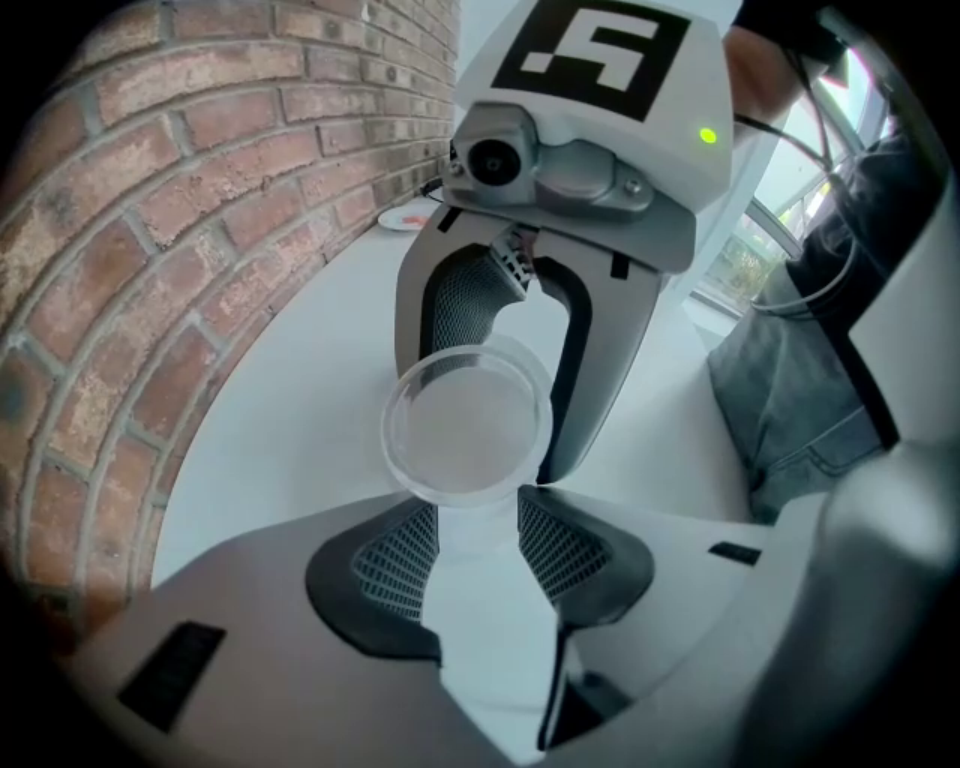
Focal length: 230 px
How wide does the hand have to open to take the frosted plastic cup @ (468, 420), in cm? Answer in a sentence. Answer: Side to side, the width of the frosted plastic cup @ (468, 420) is about 5.6 cm.
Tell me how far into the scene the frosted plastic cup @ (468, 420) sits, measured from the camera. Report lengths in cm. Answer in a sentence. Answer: The frosted plastic cup @ (468, 420) appears at a camera distance of 7.5 cm.
